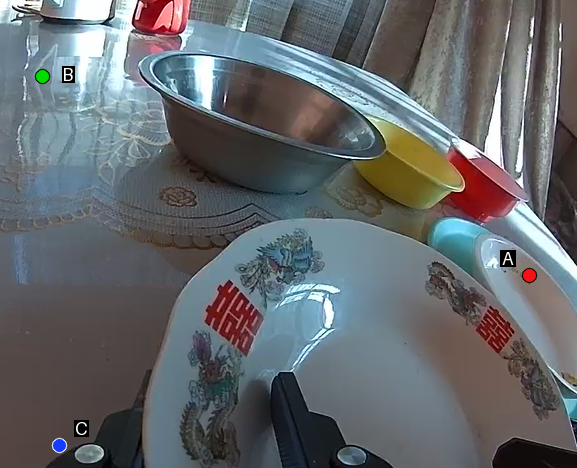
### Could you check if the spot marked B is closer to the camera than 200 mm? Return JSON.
{"value": false}

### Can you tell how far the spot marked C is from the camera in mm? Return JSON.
{"value_mm": 89}

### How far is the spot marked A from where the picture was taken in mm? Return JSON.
{"value_mm": 292}

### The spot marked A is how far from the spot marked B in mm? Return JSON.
{"value_mm": 479}

